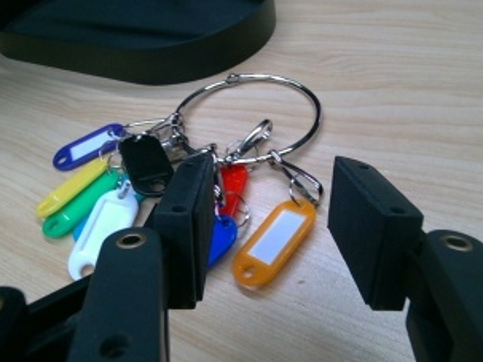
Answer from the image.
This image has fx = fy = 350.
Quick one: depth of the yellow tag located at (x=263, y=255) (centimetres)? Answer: That's 14.7cm.
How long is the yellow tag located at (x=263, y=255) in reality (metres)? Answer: Maybe 0.046m.
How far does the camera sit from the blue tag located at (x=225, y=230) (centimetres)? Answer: Somewhere near 15.1cm.
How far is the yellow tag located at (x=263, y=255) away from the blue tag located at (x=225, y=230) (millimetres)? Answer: That's roughly 20mm.
